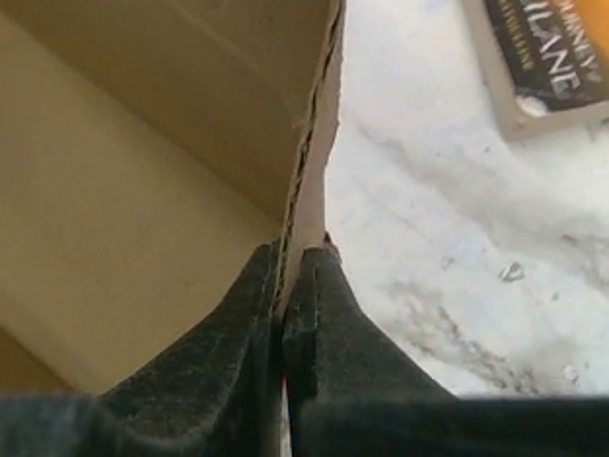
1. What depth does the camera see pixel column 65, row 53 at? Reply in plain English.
The range from the camera to pixel column 65, row 53 is 27.6 cm.
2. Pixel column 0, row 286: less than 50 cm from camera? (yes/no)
Yes.
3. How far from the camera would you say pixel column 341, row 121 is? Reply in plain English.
In camera coordinates, pixel column 341, row 121 has a depth of 29.2 cm.
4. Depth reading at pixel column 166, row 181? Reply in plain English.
From the viewpoint of this photo, pixel column 166, row 181 is 28.0 cm away.
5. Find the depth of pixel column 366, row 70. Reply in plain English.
The z-distance from the camera to pixel column 366, row 70 is 29.5 cm.
